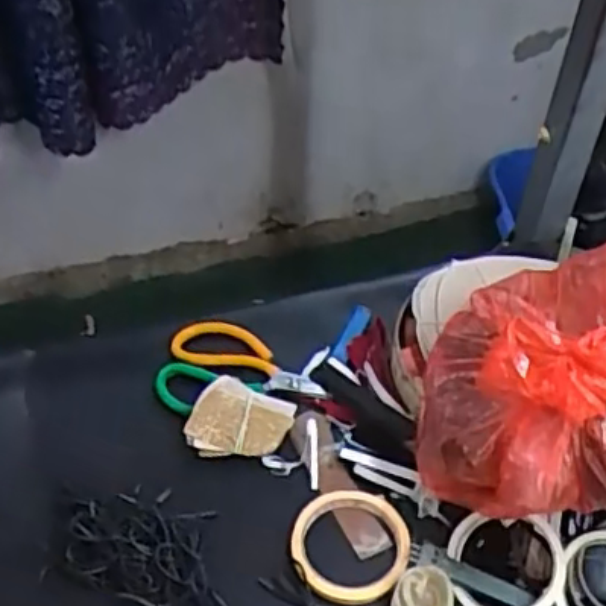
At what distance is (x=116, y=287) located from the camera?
1877 millimetres

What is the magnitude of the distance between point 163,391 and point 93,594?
0.644 feet

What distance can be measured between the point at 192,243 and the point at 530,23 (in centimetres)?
85.8

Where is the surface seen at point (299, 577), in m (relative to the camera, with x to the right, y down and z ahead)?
(-0.002, 0.215, 0.679)

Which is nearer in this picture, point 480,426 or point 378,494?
point 480,426

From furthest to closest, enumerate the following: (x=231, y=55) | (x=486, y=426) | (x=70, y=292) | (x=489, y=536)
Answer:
(x=70, y=292) → (x=231, y=55) → (x=489, y=536) → (x=486, y=426)

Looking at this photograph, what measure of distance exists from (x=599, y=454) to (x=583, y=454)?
0.01 meters

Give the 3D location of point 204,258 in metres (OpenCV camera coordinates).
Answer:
(-0.215, -0.097, 1.922)

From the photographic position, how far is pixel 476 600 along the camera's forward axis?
0.66 meters

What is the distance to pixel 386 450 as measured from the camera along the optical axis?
74.7 cm

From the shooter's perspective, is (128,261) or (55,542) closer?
(55,542)

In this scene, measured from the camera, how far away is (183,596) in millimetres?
662

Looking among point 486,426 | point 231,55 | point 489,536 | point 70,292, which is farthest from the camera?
point 70,292

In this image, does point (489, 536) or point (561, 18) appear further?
point (561, 18)

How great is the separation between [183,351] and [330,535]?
0.774 ft

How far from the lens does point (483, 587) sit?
0.67 meters

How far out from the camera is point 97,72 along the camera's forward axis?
142.7cm

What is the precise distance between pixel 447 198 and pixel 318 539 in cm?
147.0

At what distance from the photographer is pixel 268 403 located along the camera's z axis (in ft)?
2.54

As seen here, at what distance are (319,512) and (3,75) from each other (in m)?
0.98

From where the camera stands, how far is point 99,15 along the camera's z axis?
1.40 m

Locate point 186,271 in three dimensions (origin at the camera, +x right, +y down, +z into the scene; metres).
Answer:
(-0.254, -0.070, 1.915)

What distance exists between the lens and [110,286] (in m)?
1.88
